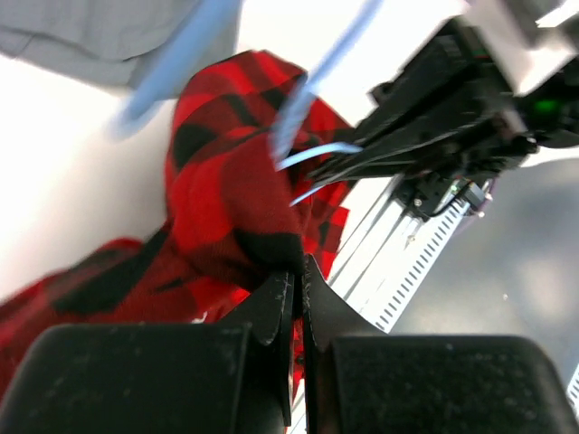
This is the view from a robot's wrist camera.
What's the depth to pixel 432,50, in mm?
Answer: 204 millimeters.
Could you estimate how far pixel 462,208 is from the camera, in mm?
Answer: 553 millimeters.
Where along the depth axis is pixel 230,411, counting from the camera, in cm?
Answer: 3.3 centimeters.
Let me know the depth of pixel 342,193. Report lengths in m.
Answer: 0.481 meters.
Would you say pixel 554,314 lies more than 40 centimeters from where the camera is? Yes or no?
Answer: Yes.
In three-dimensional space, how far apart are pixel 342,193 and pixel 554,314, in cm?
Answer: 44.0 centimeters.
